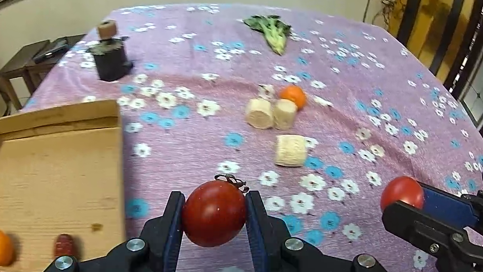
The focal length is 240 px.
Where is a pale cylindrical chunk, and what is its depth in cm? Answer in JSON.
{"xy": [257, 108], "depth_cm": 27.6}
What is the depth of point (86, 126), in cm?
27.6
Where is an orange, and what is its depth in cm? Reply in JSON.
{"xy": [290, 92], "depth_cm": 30.1}
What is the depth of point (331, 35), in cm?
53.5
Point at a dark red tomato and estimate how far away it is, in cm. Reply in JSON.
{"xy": [213, 212], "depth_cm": 10.0}
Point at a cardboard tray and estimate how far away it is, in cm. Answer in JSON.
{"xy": [44, 175], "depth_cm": 22.5}
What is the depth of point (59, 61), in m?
0.405
